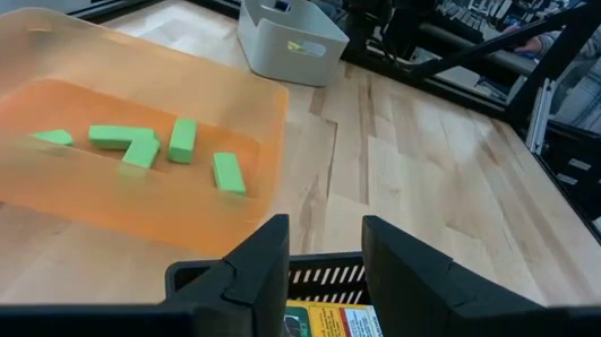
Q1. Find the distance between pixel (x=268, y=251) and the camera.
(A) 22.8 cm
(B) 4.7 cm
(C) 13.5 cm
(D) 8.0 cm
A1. (D) 8.0 cm

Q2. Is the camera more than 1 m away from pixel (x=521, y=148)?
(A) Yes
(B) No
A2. (B) No

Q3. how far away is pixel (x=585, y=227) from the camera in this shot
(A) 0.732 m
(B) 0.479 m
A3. (B) 0.479 m

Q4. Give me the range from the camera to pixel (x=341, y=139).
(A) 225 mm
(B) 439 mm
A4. (B) 439 mm

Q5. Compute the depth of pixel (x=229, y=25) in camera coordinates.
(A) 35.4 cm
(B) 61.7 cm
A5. (B) 61.7 cm

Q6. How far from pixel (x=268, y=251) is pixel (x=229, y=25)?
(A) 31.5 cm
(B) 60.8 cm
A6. (B) 60.8 cm

